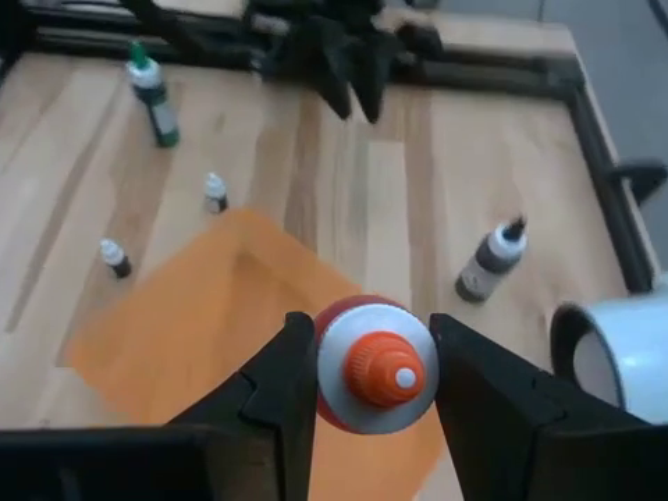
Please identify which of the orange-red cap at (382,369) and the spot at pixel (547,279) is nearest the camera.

the orange-red cap at (382,369)

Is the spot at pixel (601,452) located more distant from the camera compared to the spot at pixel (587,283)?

nope

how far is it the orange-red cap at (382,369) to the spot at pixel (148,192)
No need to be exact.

451 millimeters

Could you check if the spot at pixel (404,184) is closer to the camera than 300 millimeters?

nope

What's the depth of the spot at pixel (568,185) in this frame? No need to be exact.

534 millimeters

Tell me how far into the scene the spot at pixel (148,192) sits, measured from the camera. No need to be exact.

477 millimeters

